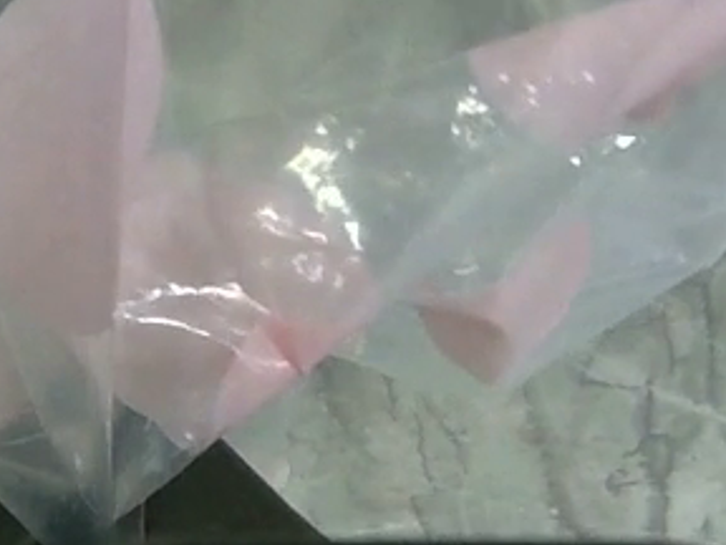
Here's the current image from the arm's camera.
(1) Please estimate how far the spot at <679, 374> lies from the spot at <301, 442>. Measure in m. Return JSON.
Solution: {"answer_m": 0.07}
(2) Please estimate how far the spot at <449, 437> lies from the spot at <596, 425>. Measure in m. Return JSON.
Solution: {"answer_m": 0.03}
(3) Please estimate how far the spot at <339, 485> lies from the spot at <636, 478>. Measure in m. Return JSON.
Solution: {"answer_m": 0.05}
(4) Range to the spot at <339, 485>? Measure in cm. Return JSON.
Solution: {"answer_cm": 20}
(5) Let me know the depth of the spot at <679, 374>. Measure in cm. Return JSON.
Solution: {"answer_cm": 21}
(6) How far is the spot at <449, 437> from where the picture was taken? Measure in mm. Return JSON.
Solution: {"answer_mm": 201}
